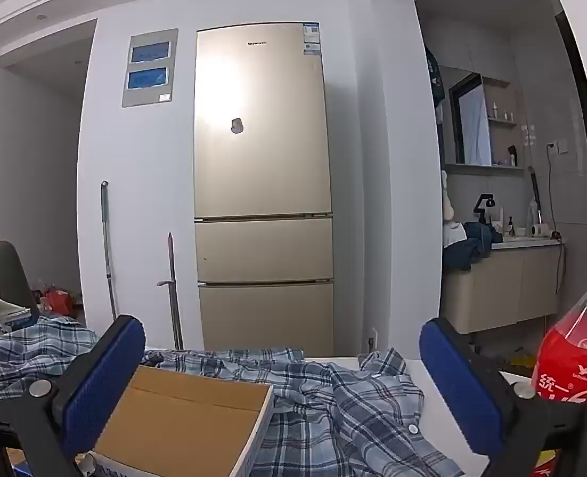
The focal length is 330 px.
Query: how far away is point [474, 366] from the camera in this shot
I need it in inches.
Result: 3.0 in.
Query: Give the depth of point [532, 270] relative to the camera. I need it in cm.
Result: 129.8 cm.
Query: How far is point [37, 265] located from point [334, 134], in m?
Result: 2.964 m.
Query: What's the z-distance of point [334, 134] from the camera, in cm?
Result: 169.9 cm.
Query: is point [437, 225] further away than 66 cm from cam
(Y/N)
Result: Y.
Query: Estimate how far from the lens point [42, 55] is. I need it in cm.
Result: 186.4 cm.
